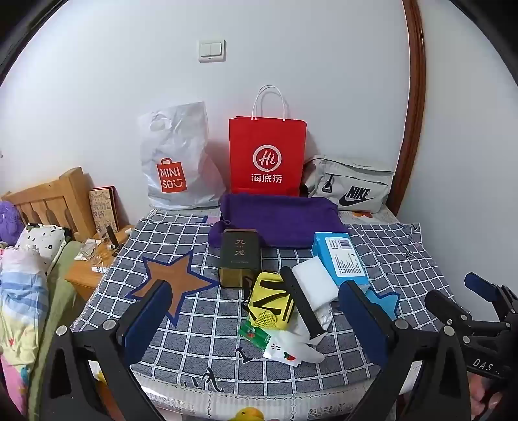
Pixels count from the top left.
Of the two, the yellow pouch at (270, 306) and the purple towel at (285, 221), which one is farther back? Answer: purple towel
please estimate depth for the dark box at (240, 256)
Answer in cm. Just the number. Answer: 37.1
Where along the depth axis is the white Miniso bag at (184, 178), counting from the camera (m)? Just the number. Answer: 0.516
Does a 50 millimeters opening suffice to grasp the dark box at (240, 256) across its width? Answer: Nope.
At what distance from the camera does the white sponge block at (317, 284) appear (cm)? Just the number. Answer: 29.9
